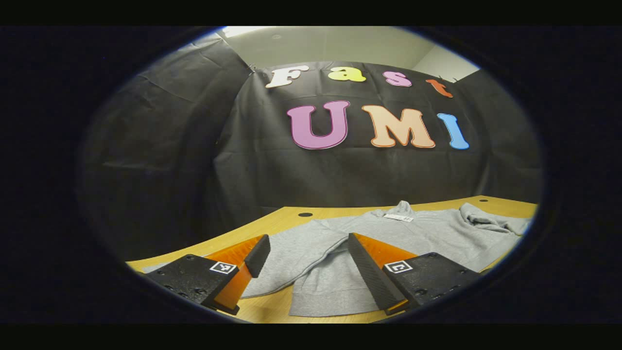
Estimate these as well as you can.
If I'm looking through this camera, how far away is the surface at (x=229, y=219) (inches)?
About 26.4 in
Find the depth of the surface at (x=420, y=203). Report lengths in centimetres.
About 60.2 cm
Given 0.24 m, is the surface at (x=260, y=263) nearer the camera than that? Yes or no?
Yes
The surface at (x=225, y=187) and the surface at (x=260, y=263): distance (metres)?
About 0.669 m
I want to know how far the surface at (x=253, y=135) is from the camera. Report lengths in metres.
About 0.692 m
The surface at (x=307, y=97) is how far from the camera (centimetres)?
About 66.3 cm
